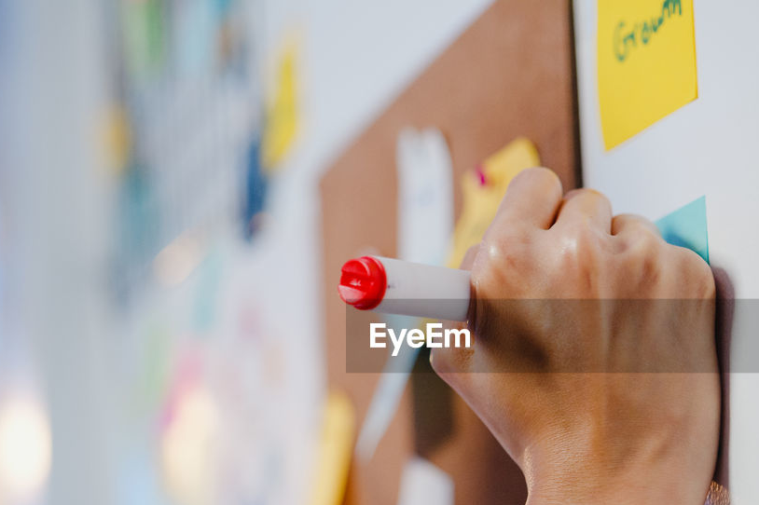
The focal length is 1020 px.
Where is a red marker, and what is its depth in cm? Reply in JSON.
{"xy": [406, 288], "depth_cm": 29.4}
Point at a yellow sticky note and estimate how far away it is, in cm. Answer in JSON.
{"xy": [329, 470], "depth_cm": 55.4}
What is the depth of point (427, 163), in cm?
45.7
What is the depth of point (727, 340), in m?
0.32
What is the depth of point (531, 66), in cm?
38.6
